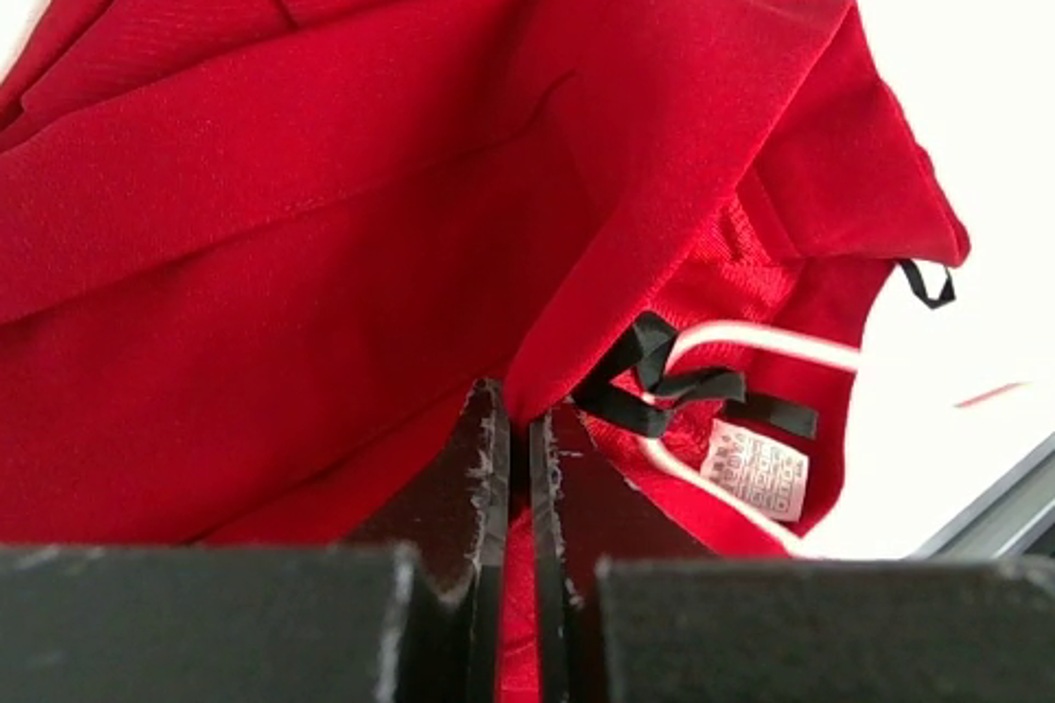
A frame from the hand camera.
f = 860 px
How big is the small white label at x=751, y=465 along its longest side, in centimeters?
Taking its longest dimension, the small white label at x=751, y=465 measures about 3.1 centimetres.
Hey, which is nearer the camera, the small white label at x=751, y=465 or the red cloth at x=421, y=75?
Between the small white label at x=751, y=465 and the red cloth at x=421, y=75, the one that comes first in depth is the red cloth.
